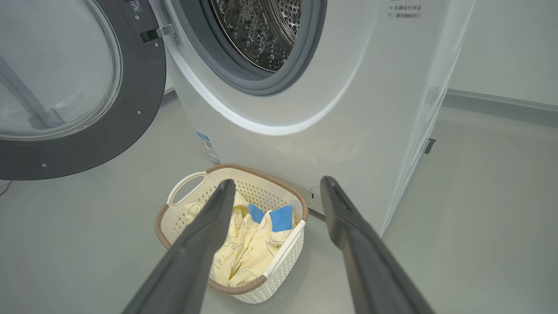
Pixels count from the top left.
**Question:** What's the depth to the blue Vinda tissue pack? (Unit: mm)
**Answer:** Not visible.

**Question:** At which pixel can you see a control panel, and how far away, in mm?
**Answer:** Not in frame.

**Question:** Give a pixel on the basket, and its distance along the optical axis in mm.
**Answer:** (x=279, y=266), 318 mm

